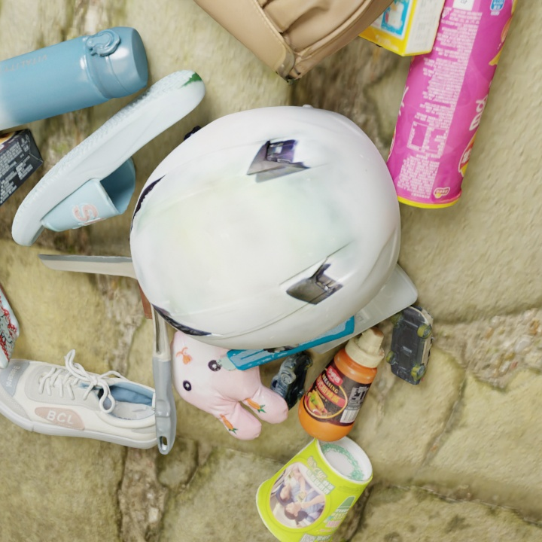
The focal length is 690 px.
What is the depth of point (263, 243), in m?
0.535
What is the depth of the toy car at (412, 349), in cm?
74.1
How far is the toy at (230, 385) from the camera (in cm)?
80.5
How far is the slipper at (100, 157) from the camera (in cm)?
67.2
